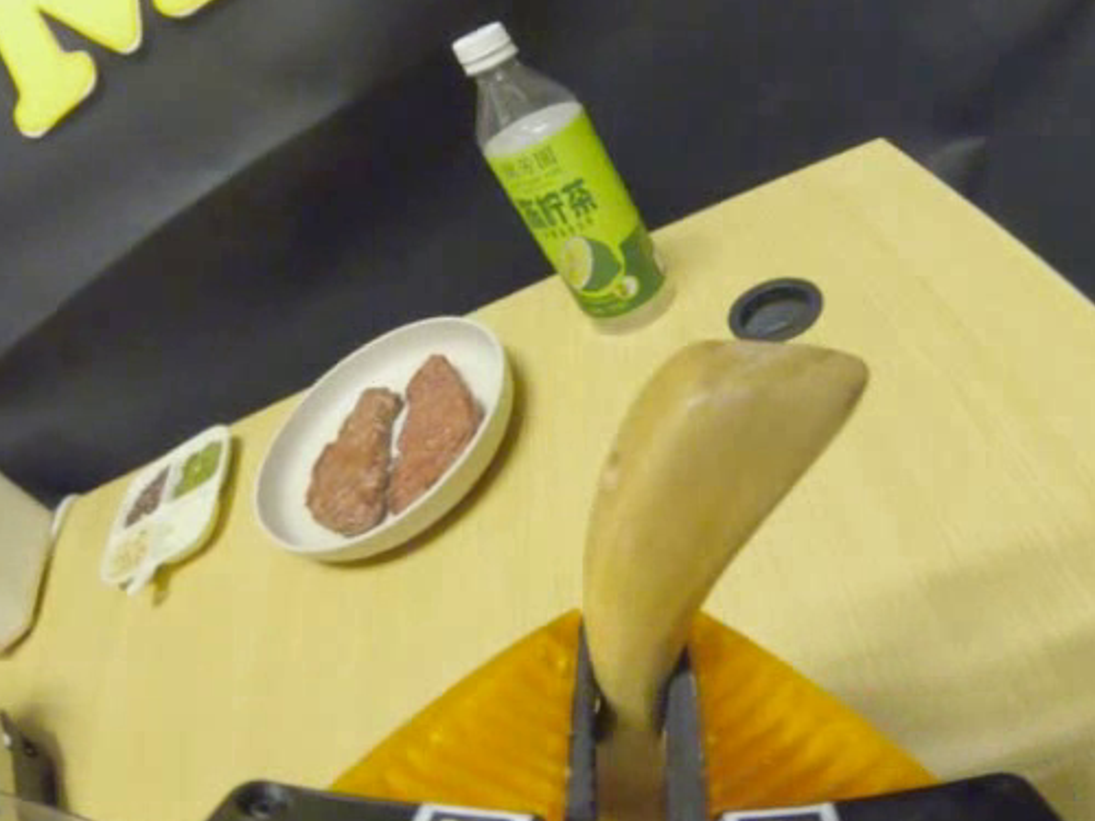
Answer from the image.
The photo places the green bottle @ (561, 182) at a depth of 37.3 centimeters.
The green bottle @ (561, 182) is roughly 6.4 centimeters across.
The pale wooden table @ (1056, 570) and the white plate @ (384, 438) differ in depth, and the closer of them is the pale wooden table.
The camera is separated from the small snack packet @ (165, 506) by 49.2 centimeters.
